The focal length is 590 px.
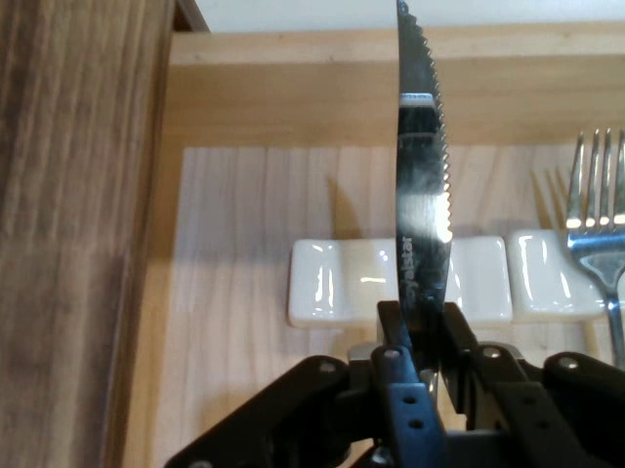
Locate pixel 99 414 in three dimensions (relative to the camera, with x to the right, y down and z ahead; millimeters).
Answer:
(-70, 59, 194)

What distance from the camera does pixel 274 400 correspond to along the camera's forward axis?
120 mm

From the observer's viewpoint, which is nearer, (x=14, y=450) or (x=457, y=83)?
(x=14, y=450)

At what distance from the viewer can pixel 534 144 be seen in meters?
0.314

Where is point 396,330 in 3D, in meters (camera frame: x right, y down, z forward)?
(0.023, 0.027, 0.163)

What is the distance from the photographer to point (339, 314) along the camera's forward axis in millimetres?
285

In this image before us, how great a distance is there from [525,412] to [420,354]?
0.071 meters

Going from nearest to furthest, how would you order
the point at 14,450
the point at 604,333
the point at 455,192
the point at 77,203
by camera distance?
the point at 14,450 < the point at 77,203 < the point at 604,333 < the point at 455,192

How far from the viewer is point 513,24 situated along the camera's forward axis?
0.234 m

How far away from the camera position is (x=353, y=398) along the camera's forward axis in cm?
13.1

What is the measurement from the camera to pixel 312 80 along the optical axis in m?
0.255

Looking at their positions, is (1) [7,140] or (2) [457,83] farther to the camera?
(2) [457,83]

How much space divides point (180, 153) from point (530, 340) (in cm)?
21.1

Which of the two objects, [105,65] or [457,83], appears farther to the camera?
[457,83]

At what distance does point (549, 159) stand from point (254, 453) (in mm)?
260

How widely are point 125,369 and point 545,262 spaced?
192 mm

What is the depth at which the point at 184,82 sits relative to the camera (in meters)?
0.261

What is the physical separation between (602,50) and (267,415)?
0.196 metres

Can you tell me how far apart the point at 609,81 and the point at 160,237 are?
0.757ft

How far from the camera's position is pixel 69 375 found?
19.8 cm

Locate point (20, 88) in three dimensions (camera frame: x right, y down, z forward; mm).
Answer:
(-113, -56, 230)

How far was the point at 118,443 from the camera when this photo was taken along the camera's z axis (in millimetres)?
198

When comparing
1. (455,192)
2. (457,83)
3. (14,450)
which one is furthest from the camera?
(455,192)
